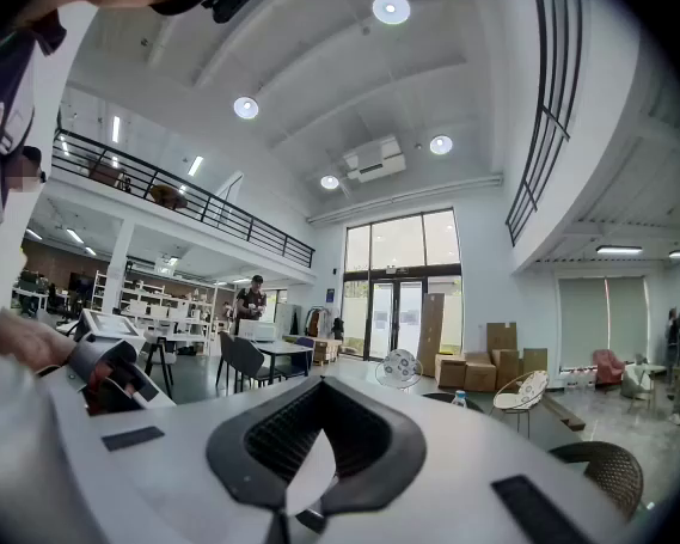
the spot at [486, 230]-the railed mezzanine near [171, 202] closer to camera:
railed mezzanine near [171, 202]
